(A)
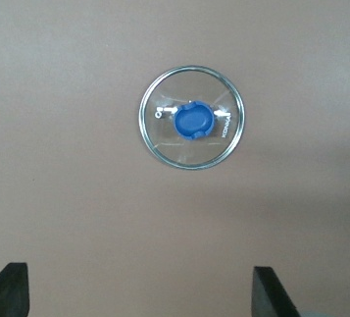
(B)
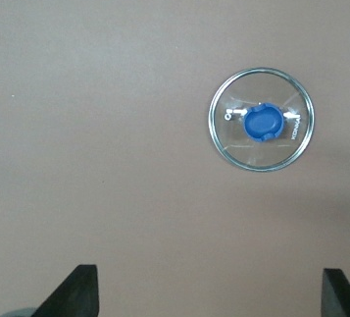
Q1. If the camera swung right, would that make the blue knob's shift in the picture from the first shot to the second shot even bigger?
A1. no

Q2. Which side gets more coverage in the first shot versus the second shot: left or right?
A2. right

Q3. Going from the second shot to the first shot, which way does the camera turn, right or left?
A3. right

